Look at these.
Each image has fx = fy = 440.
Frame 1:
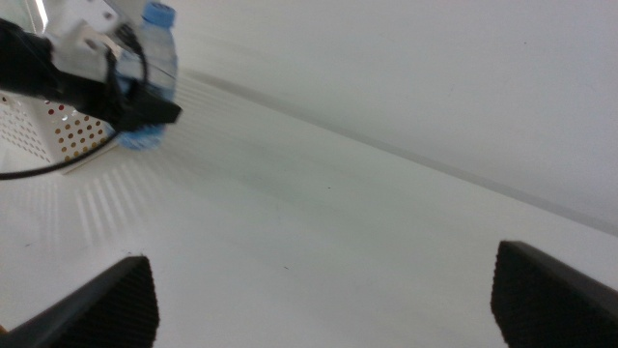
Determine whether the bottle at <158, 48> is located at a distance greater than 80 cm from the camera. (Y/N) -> N
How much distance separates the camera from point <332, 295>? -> 50.3 cm
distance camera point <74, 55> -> 39.6 cm
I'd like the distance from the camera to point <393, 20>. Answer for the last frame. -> 66.6 cm
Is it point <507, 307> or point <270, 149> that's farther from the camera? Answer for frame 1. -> Point <270, 149>
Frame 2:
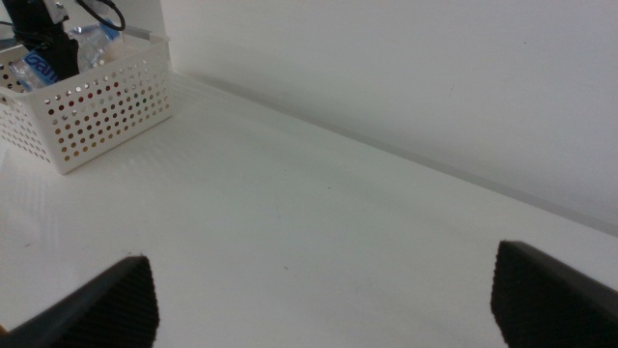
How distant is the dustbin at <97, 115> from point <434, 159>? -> 55.2 cm
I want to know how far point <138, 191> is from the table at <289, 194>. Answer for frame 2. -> 22.3 cm
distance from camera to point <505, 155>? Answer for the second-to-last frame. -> 66.6 cm
